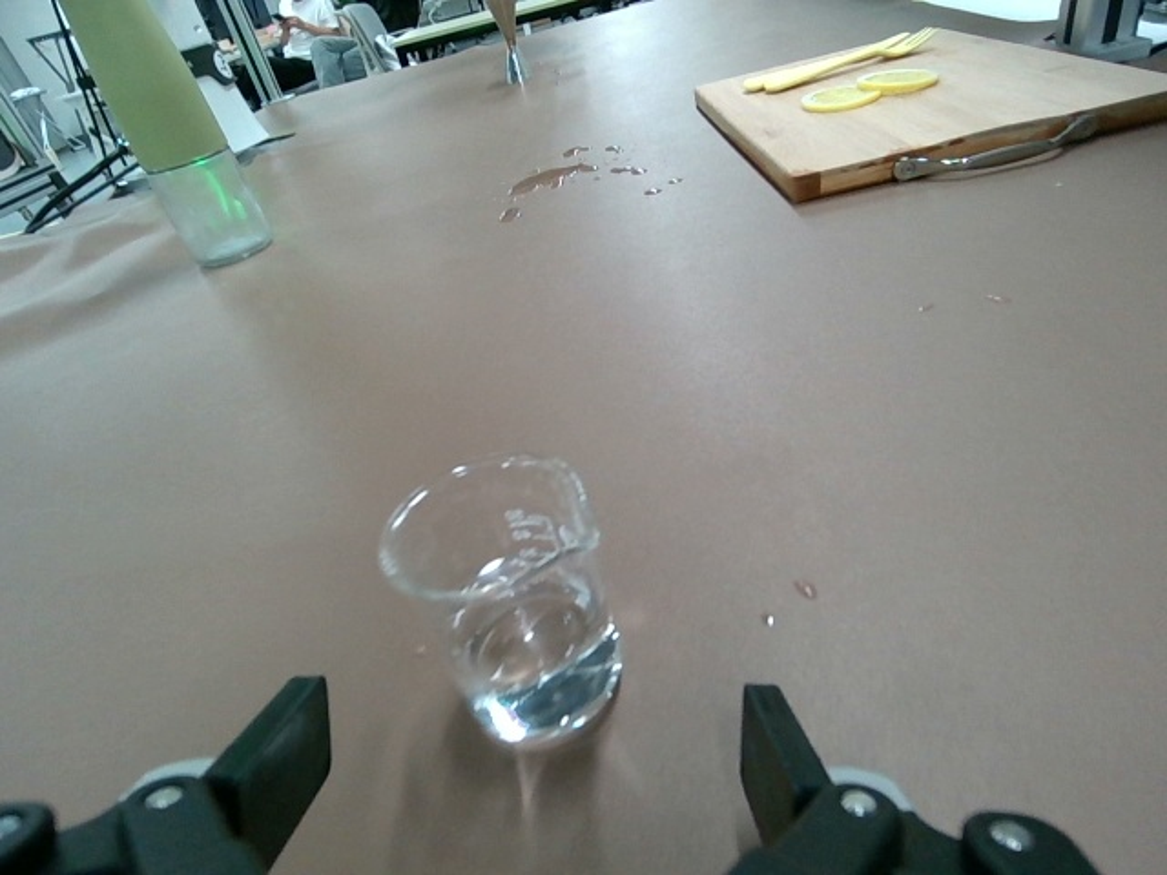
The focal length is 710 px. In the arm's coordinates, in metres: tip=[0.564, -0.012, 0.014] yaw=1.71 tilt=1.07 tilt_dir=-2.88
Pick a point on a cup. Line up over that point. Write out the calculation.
Cup: pixel (493, 545)
Going straight down, the gripper lands at: (559, 735)
Offset right in the image ~ -0.025 m
Offset up in the image ~ 0.076 m
Image right, in the arm's axes = (cos(yaw), sin(yaw)) = (cos(1.71), sin(1.71)) = (-0.139, 0.990)
Image up, in the arm's axes = (-sin(yaw), cos(yaw)) = (-0.990, -0.139)
Move = offset right * image right + offset up * image up = -0.025 * (-0.139, 0.990) + 0.076 * (-0.990, -0.139) = (-0.072, -0.035) m
New position = tip + move = (0.564, -0.012) + (-0.072, -0.035) = (0.492, -0.047) m
Length of the move = sqrt((-0.072)**2 + (-0.035)**2) = 0.080 m
Lined up already (within 0.02 m)? 0.080 >= 0.02, so no
